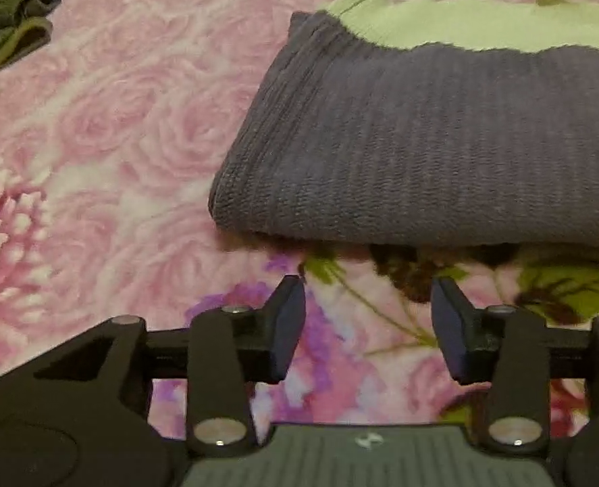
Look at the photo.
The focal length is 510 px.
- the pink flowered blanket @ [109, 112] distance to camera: 15.4 in
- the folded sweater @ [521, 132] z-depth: 10.6 in
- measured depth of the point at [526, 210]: 9.6 in
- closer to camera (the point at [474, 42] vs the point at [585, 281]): the point at [585, 281]
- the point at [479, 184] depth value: 10.0 in
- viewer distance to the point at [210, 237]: 11.9 in
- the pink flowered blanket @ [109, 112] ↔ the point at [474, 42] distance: 12.1 in
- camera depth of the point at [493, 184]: 10.0 in
